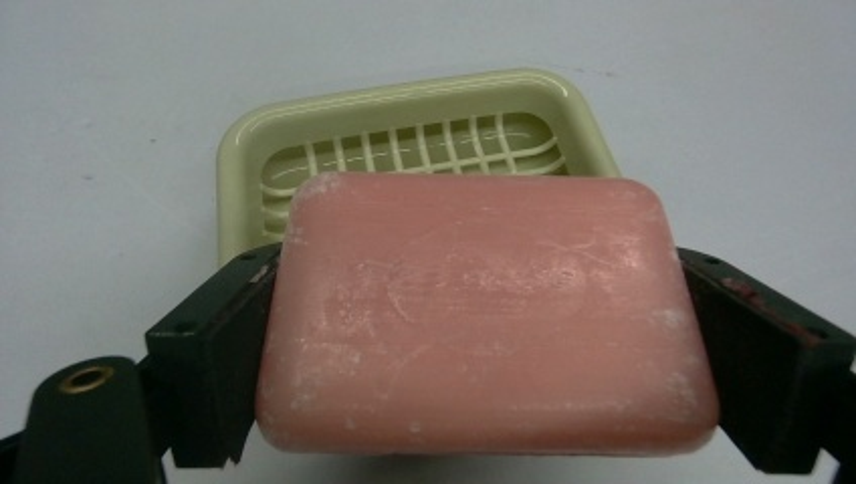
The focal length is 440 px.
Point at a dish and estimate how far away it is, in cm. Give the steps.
Location: (404, 111)
Edge pixels: (217, 191), (589, 106)
Span in pixels = √((589 − 217)² + (191 − 106)²) = 382 px
True span ≈ 12.2 cm
Depth = focal length × true span / span in pixels = 440 × 12.2 / 382 = 14.1 cm
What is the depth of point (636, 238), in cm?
7.3
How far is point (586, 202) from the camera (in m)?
0.075
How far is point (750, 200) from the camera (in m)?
0.170
